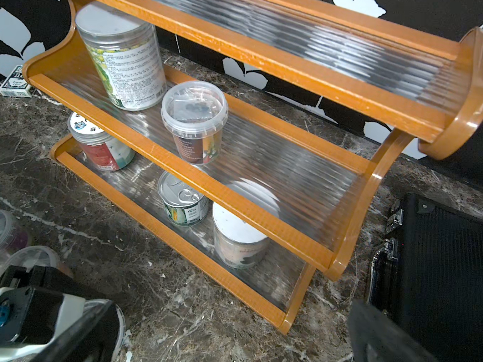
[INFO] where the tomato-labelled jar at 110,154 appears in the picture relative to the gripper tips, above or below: above
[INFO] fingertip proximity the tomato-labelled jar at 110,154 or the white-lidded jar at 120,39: the white-lidded jar
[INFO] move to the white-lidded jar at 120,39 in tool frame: 120 mm to the left; 96 mm up; 227 mm forward
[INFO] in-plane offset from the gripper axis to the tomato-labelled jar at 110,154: 210 mm to the left; 67 mm down
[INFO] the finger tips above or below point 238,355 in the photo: above
